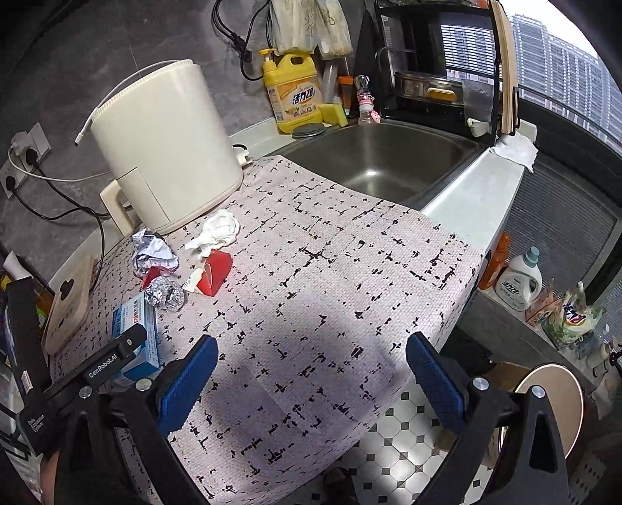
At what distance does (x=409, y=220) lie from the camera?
0.804 feet

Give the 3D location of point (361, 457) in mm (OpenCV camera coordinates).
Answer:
(211, 800, 747)

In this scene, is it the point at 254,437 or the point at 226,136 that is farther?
the point at 226,136

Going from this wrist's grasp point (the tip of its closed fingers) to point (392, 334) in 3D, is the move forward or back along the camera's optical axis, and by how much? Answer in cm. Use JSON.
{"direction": "forward", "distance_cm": 4.6}

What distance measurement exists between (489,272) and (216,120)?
884 mm

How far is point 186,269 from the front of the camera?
0.29 metres

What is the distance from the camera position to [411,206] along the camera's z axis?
0.868 ft

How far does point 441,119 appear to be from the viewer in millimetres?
410

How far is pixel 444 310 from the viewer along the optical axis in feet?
0.58

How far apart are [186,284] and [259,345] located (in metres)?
0.12

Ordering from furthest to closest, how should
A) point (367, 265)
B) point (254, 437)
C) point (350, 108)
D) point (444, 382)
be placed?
point (350, 108)
point (367, 265)
point (254, 437)
point (444, 382)

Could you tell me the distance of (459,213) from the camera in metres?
0.25

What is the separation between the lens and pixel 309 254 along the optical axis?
9.96 inches

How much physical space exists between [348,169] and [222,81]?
0.40m

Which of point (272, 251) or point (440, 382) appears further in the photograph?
point (272, 251)

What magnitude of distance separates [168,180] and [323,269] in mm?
262

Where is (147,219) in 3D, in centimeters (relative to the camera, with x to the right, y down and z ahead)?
(-27.0, -7.8, 32.3)

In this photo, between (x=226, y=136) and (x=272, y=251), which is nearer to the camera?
(x=272, y=251)

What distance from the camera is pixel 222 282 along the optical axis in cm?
25.3

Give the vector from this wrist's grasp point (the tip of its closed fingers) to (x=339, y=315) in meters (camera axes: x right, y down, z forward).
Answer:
(0.023, 0.005, 0.070)

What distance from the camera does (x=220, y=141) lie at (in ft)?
1.05

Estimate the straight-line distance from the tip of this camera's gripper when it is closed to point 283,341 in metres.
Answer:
0.07

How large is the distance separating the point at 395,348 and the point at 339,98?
0.72m

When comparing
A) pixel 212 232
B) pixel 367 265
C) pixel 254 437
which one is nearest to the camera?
pixel 254 437

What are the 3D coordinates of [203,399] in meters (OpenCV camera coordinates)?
(-0.093, 0.115, 0.169)

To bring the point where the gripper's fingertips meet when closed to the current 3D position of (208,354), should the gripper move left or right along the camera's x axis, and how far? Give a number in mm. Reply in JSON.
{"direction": "left", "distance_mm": 49}

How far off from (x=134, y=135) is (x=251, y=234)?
0.750 feet
